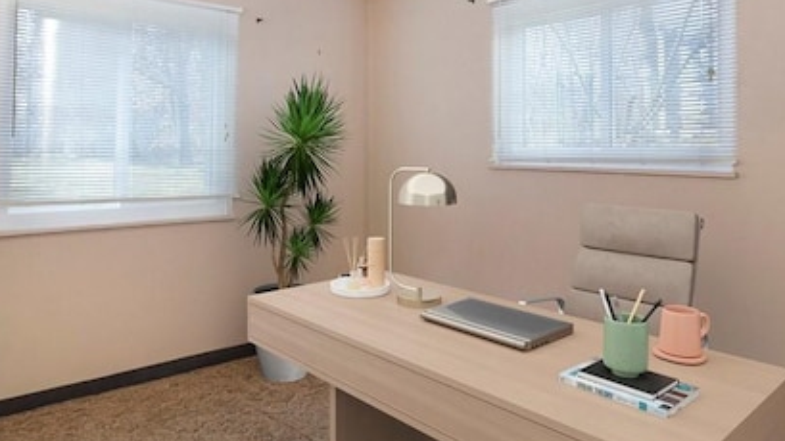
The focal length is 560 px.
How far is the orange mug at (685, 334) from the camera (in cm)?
144.1
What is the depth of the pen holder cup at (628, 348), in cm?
129.4
